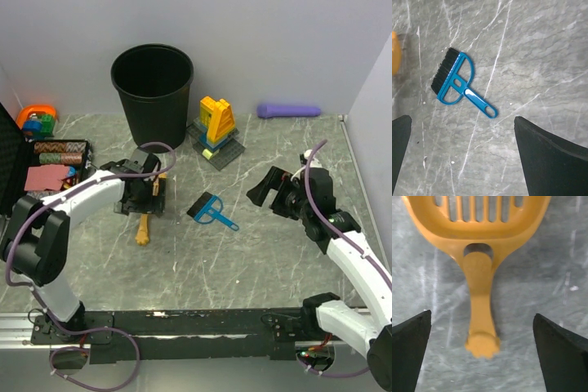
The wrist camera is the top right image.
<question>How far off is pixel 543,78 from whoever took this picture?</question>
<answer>Its depth is about 26.7 centimetres.</answer>
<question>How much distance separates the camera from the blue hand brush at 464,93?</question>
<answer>About 33.0 centimetres from the camera.</answer>
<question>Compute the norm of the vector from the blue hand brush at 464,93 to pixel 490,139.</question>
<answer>I'd say 9.7 centimetres.</answer>
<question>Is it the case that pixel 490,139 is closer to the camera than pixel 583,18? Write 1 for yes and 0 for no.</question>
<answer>0</answer>
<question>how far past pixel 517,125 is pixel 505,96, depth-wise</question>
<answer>Roughly 14.8 centimetres.</answer>
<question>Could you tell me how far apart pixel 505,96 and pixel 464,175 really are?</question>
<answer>That's roughly 17.5 centimetres.</answer>
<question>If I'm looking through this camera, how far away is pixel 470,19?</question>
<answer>About 32.2 centimetres.</answer>
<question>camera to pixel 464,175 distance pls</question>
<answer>33.8 centimetres.</answer>
